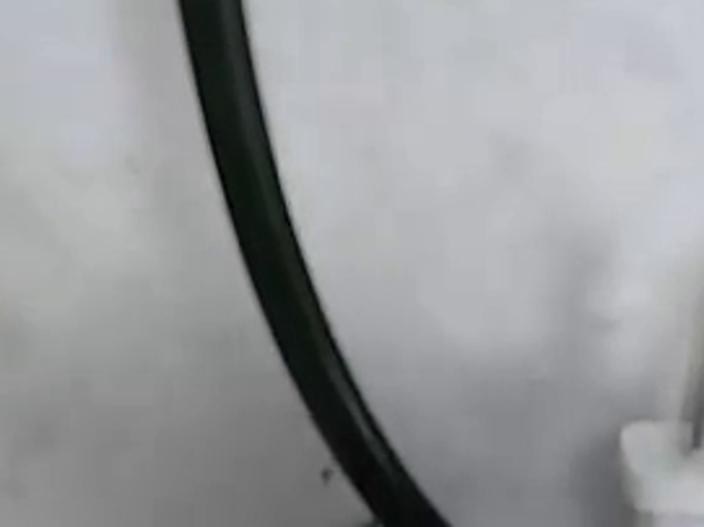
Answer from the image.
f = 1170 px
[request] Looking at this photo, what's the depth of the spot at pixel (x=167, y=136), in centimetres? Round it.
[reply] 12 cm from the camera.
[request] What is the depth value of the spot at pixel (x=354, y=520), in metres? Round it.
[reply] 0.13 m, roughly.
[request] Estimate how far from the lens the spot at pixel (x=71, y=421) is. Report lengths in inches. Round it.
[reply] That's 5 in.
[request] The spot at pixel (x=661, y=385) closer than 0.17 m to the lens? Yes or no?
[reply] yes
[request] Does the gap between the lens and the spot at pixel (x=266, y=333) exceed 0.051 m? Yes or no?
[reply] yes
